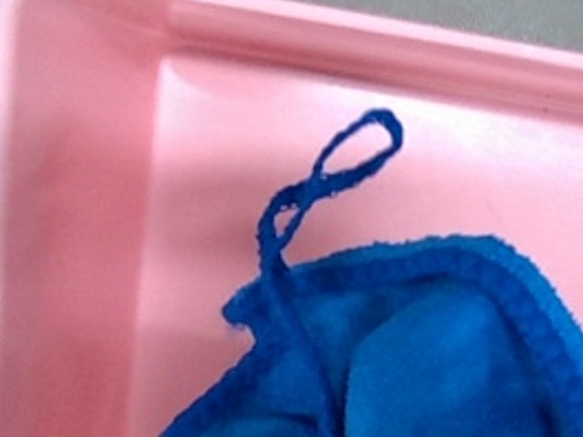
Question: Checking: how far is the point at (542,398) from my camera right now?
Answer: 14.3 centimeters

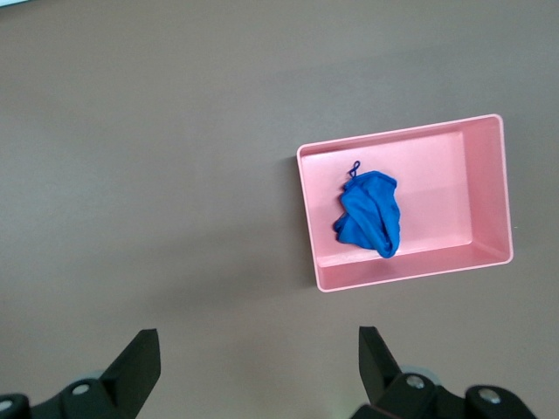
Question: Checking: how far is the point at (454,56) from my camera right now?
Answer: 59.3 centimeters

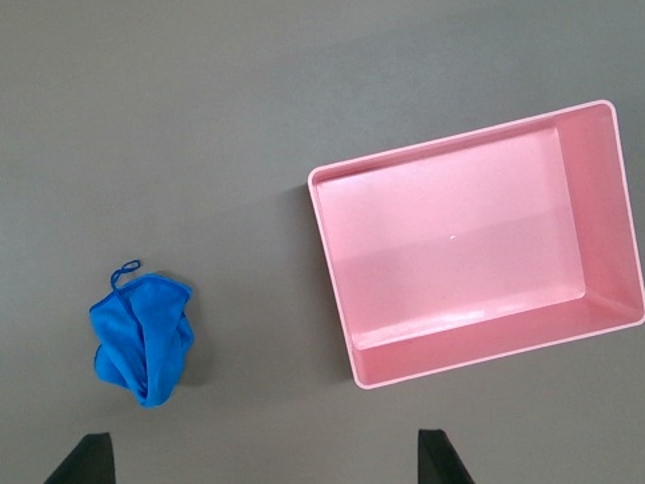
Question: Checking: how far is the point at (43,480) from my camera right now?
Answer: 64.5 centimeters

